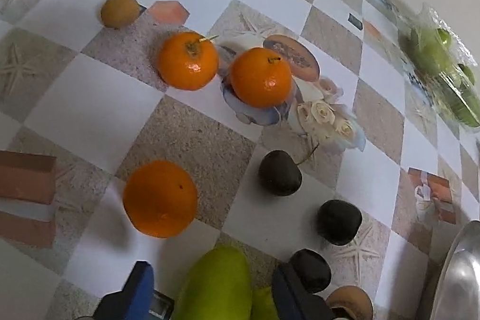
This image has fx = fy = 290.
How wide is the orange @ x=158, y=194 from the gripper's point of view? Measure in mm. Return JSON.
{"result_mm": 34}
What's the range from the camera to the orange @ x=158, y=194? Measure in mm. Return JSON.
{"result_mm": 128}
The green fruit @ x=211, y=312 or the small tan round fruit @ x=122, y=9: which one is nearer the camera? Return JSON.
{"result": "green fruit"}
